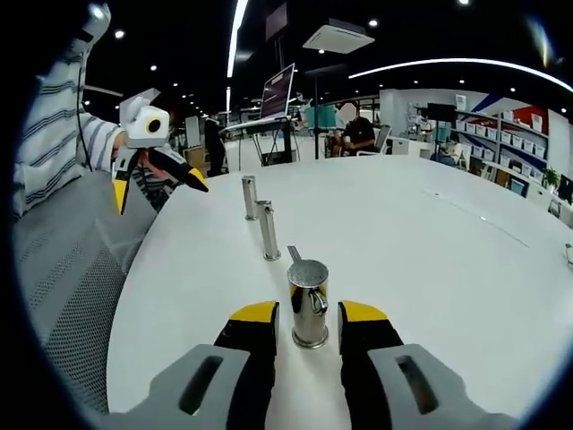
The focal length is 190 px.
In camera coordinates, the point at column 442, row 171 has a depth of 58.7 cm.
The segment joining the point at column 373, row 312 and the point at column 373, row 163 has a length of 66.2 cm.
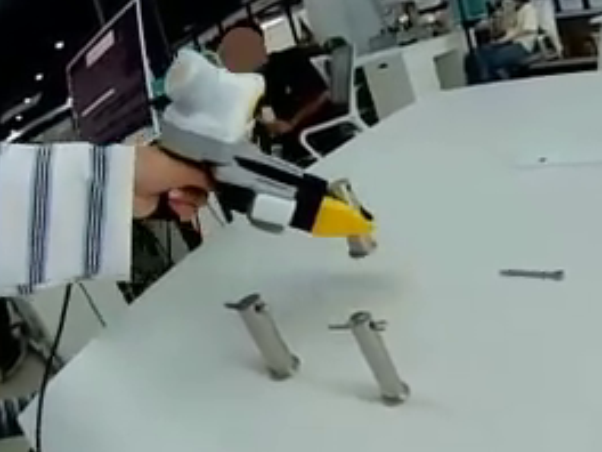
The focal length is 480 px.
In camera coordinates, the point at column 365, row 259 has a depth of 47.5 cm.
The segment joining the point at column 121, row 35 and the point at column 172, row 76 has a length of 56.0 cm.
